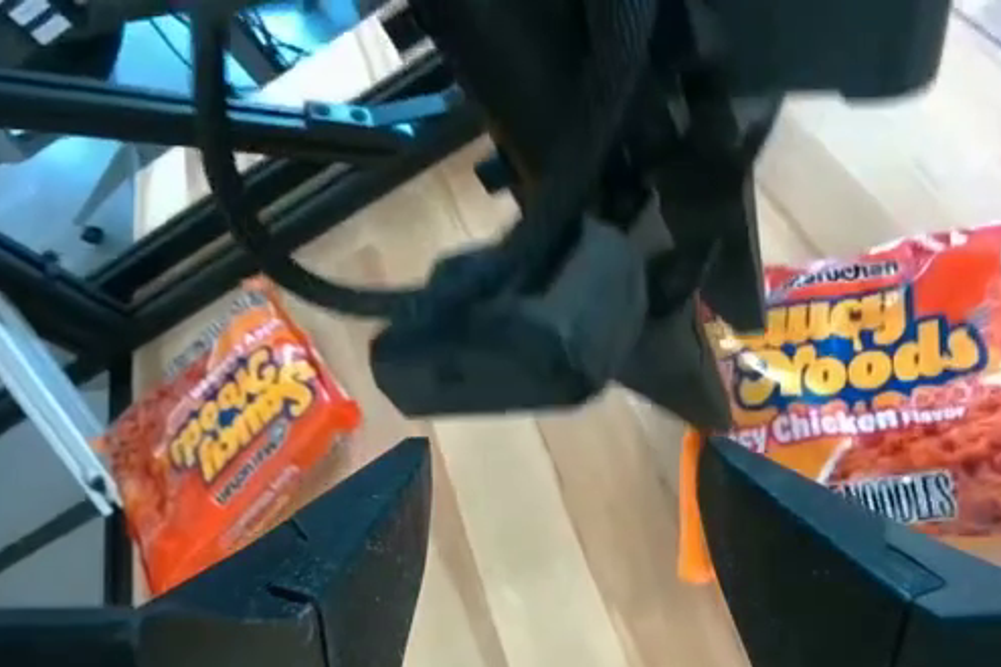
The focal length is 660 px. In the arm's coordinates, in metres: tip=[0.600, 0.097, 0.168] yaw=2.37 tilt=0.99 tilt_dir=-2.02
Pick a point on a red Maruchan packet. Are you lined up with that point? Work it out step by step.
Red Maruchan packet: pixel (933, 376)
Spot straight below the gripper: (743, 626)
Gap right in the picture ≈ 0.075 m
Gap up in the picture ≈ 0.062 m
Picture right, in the arm's axes = (cos(yaw), sin(yaw)) = (cos(2.37), sin(2.37)) = (-0.717, 0.697)
Picture up, in the arm's axes = (-sin(yaw), cos(yaw)) = (-0.697, -0.717)
Move = gap right * picture right + gap up * picture up = 0.075 * (-0.717, 0.697) + 0.062 * (-0.697, -0.717) = (-0.097, 0.008) m
New position = tip + move = (0.600, 0.097) + (-0.097, 0.008) = (0.503, 0.105) m
Distance to move = sqrt((-0.097)^2 + 0.008^2) = 0.097 m
Lined up (within 0.02 m)? 0.097 >= 0.02, so no
